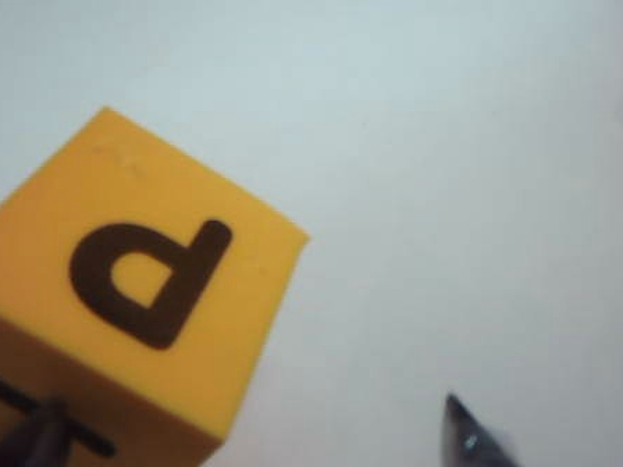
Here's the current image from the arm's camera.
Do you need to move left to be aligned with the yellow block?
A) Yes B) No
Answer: A)
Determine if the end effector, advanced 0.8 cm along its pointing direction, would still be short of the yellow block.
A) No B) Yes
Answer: B)
